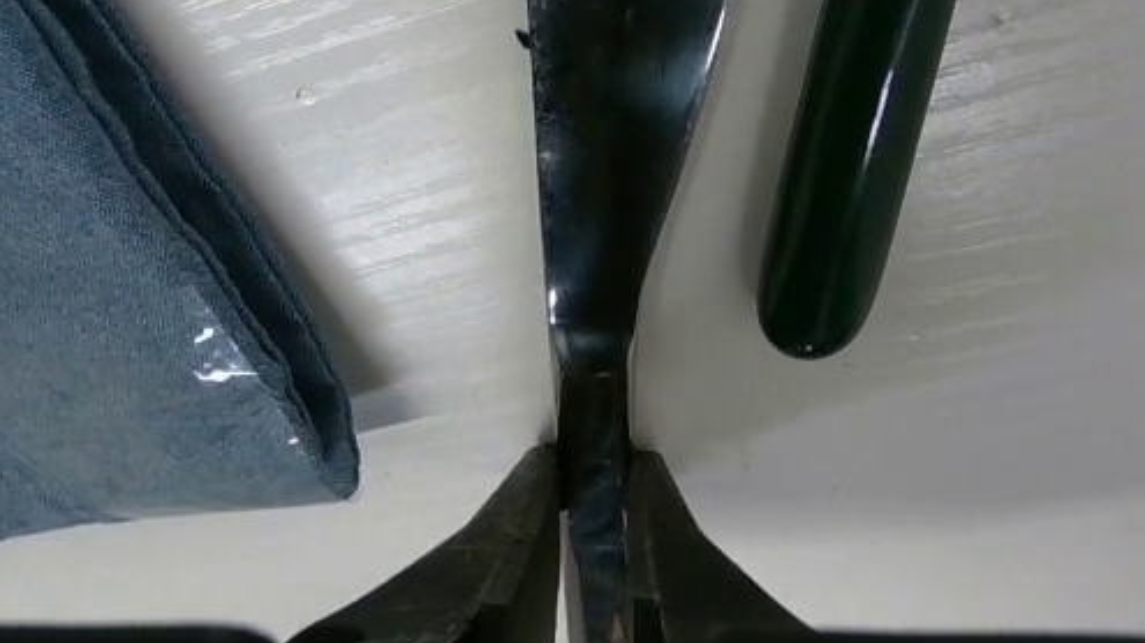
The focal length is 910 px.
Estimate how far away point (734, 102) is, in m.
0.107
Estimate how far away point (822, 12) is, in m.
0.097
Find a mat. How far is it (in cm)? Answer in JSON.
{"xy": [56, 269], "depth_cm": 11.4}
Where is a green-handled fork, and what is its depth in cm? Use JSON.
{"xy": [866, 107], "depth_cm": 9.9}
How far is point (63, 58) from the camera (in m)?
0.099
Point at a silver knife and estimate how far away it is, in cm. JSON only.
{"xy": [616, 84], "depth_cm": 10.1}
